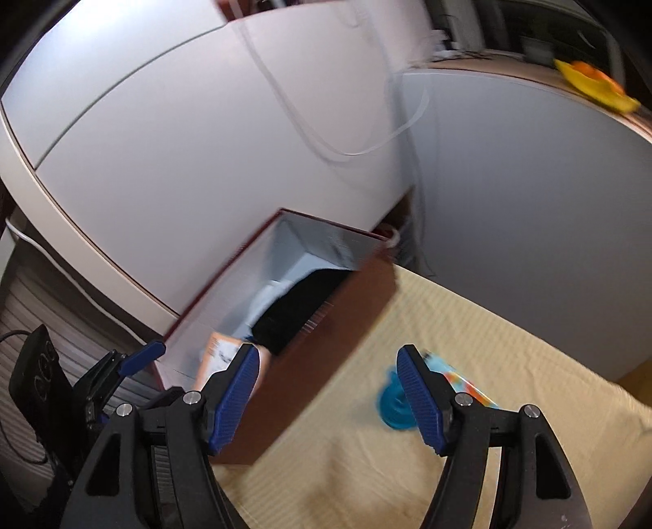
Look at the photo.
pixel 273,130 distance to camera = 31.8 cm
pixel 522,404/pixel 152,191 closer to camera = pixel 522,404
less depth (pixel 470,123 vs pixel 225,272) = pixel 225,272
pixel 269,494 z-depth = 21.5 cm
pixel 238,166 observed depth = 31.0 cm
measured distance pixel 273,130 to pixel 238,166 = 7.6 cm
